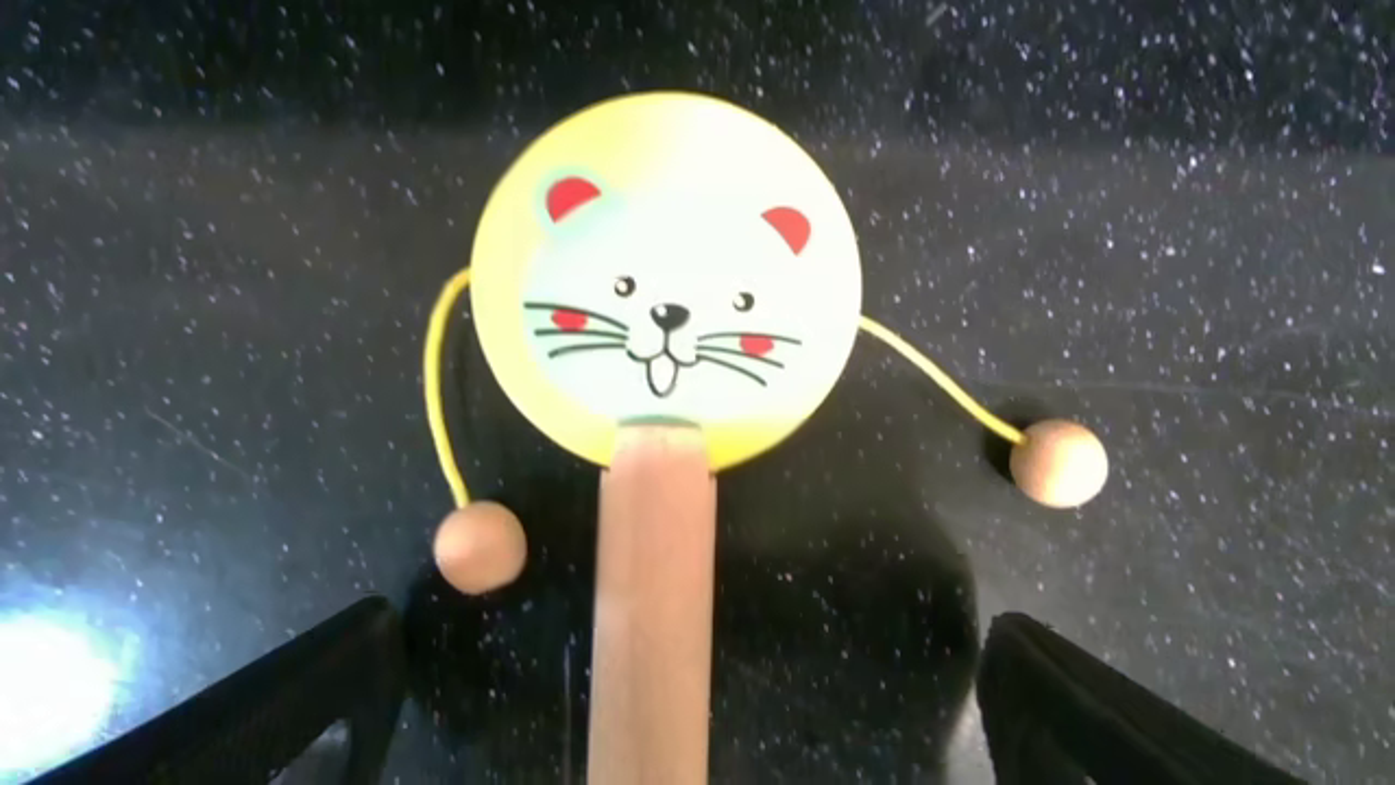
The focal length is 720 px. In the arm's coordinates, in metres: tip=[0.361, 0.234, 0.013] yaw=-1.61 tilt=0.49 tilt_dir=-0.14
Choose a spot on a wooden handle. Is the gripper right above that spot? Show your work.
Wooden handle: at (657, 611)
Going straight down, the gripper lands at: (696, 618)
Offset right in the picture: about -0.005 m
Offset up in the picture: about 0.005 m
Picture right, in the arm's axes = (cos(yaw), sin(yaw)) = (cos(-1.61), sin(-1.61)) = (-0.039, -0.999)
Picture up, in the arm's axes = (-sin(yaw), cos(yaw)) = (0.999, -0.039)
Move = offset right * picture right + offset up * picture up = -0.005 * (-0.039, -0.999) + 0.005 * (0.999, -0.039) = (0.005, 0.005) m
Goal = tip + move = (0.361, 0.234) + (0.005, 0.005) = (0.366, 0.239) m
Length of the move = sqrt(0.005^2 + 0.005^2) = 0.007 m
Lined up (within 0.02 m)? 0.007 < 0.02, so yes
